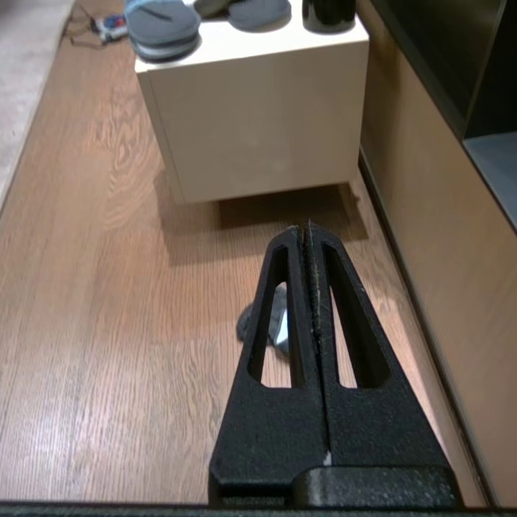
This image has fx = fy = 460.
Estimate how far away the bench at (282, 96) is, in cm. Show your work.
True size: about 37.0 cm
Edge pixels: (149, 115), (365, 85)
Size in pixels = sqrt((365 - 149)^2 + (115 - 85)^2) = 218 px
Distance = focal length * true size / size in pixels = 460 * 37.0 / 218 = 78.1 cm
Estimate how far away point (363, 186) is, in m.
1.08
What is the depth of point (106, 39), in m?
1.66
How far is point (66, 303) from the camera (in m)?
0.93
